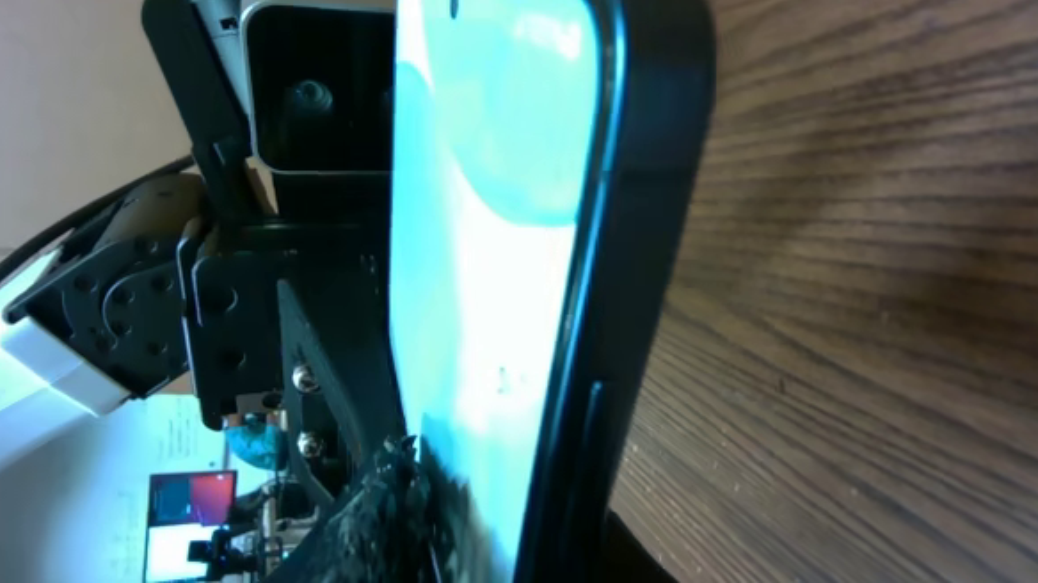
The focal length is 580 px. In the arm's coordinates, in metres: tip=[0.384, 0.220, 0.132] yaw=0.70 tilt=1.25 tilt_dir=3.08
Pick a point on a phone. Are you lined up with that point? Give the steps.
Phone: pixel (553, 43)
Where the gripper would land, going straight down: (971, 459)
Gap right in the image ≈ 0.055 m, ignoring height (the point only appears left of the landing spot because of the viewpoint)
Gap up in the image ≈ 0.039 m
Image right, in the arm's axes = (cos(yaw), sin(yaw)) = (cos(0.70), sin(0.70)) = (0.765, 0.644)
Image up, in the arm's axes = (-sin(yaw), cos(yaw)) = (-0.644, 0.765)
Move = gap right × image right + gap up × image up = 0.055 × (0.765, 0.644) + 0.039 × (-0.644, 0.765) = (0.017, 0.065) m
New position = tip + move = (0.384, 0.220) + (0.017, 0.065) = (0.401, 0.285) m
Length of the move = √(0.017² + 0.065²) = 0.067 m
Lined up (within 0.02 m)? 0.067 ≥ 0.02, so no
